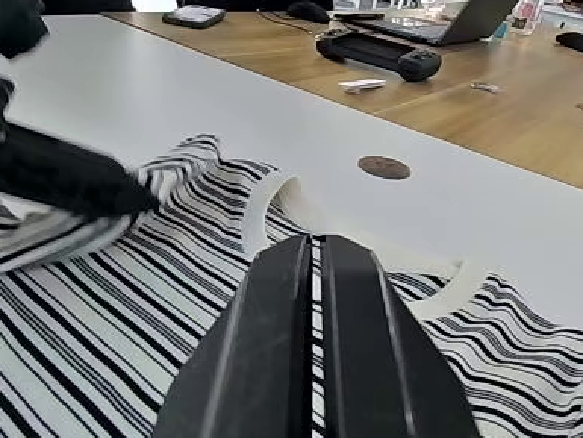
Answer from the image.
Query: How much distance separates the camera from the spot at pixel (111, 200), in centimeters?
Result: 25
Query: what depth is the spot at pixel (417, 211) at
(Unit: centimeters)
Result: 37
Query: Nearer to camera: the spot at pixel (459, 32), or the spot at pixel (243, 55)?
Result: spot at pixel (243, 55)
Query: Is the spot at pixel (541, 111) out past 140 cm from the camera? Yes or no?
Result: No.
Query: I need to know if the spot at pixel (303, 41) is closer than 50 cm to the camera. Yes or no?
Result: No.
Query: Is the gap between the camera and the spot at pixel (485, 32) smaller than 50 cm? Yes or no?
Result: No.
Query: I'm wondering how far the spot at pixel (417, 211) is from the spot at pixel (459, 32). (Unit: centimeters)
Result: 86
